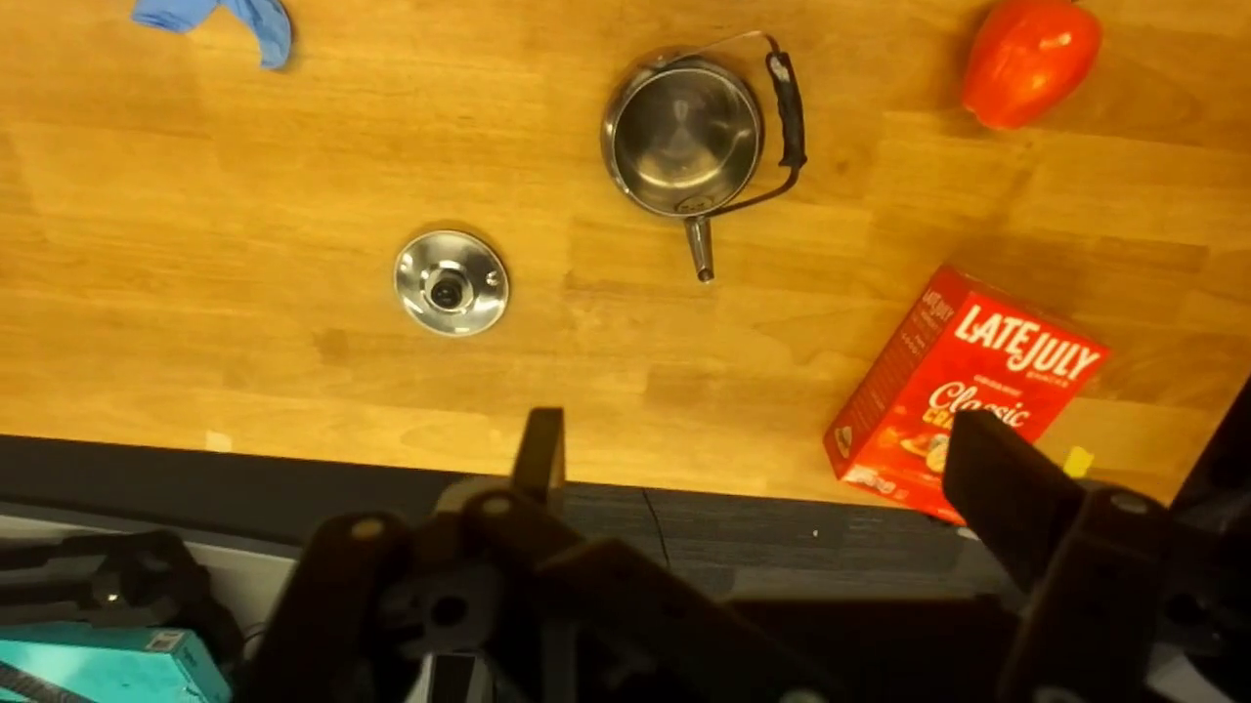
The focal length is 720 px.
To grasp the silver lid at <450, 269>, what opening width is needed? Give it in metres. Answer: Around 0.093 metres, I'd say.
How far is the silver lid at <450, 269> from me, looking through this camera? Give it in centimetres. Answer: The silver lid at <450, 269> sits about 58.3 centimetres away.
